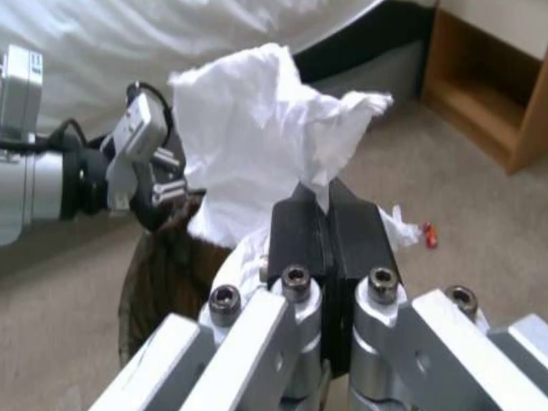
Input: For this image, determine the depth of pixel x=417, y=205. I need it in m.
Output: Roughly 0.992 m
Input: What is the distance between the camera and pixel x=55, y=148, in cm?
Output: Roughly 41.7 cm
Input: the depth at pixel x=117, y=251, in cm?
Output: Roughly 97.2 cm
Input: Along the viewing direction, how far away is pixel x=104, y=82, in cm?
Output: Roughly 75.4 cm
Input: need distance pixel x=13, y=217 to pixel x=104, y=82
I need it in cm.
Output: Roughly 41.9 cm
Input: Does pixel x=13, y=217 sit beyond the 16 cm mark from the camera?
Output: Yes
